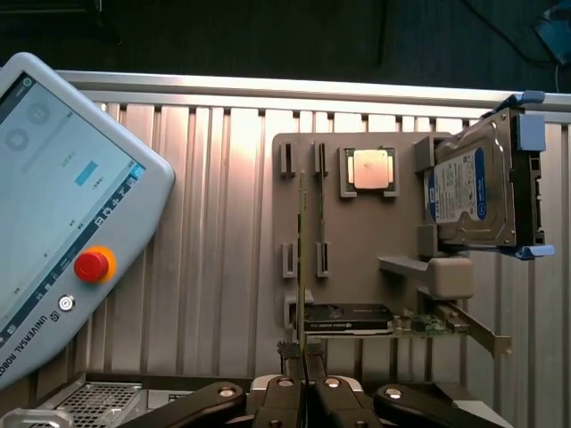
Estimate, in the real 3D scene, the distance from the spot at (x=115, y=104) to the spot at (x=113, y=300). Round it.
0.22 metres

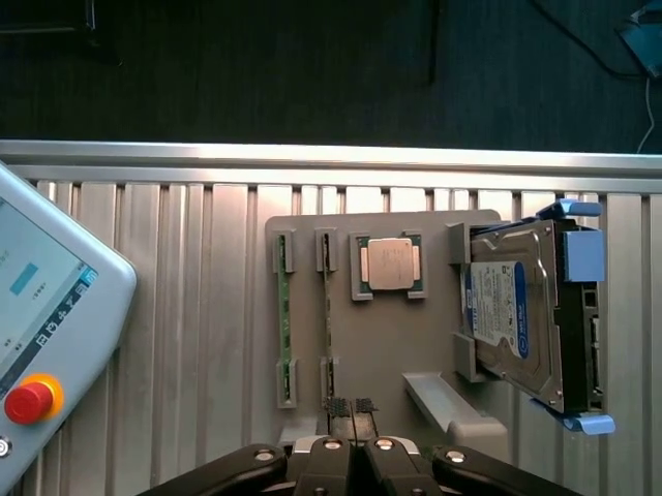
Estimate, in the real 3D scene, the distance from the spot at (x=374, y=142) to the spot at (x=196, y=55). Round it.
0.60 metres

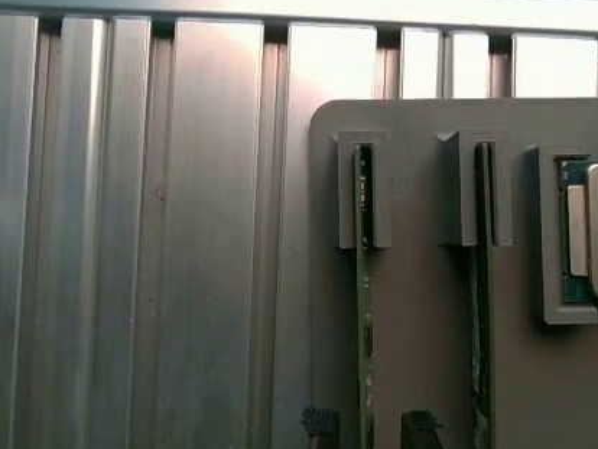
Estimate, in the real 3D scene, the distance from the spot at (x=178, y=439) to the spot at (x=275, y=259). Round it.
0.07 metres

